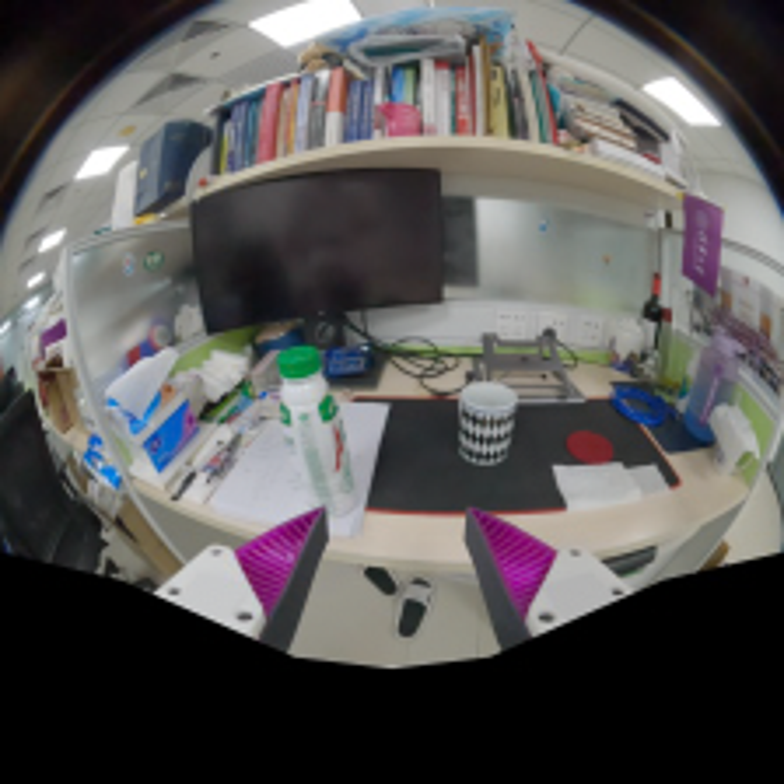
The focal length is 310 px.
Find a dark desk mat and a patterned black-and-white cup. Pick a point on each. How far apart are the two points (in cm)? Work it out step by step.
Dark desk mat: at (554, 456), depth ≈ 41.1 cm
Patterned black-and-white cup: at (488, 425), depth ≈ 38.5 cm
Gap across the image ≈ 13.3 cm
Depth gap = 41.1 − 38.5 = 2.6 cm
Distance = √(gap across the image² + depth gap²) = √(13.3² + 2.6²) = 13.6 cm
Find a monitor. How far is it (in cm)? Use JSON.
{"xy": [320, 246], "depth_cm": 58.3}
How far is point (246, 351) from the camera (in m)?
0.754
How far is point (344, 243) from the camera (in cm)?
58.9
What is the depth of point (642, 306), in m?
0.646
